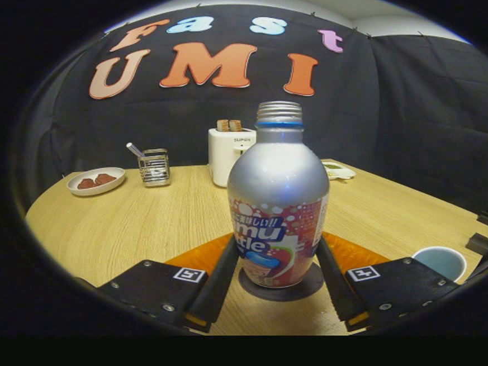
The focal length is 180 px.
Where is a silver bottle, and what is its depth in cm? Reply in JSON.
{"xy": [278, 180], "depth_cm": 9.5}
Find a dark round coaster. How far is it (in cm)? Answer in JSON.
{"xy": [315, 283], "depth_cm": 14.8}
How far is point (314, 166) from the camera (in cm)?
10.6
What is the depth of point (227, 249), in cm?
11.4
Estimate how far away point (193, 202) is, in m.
0.315
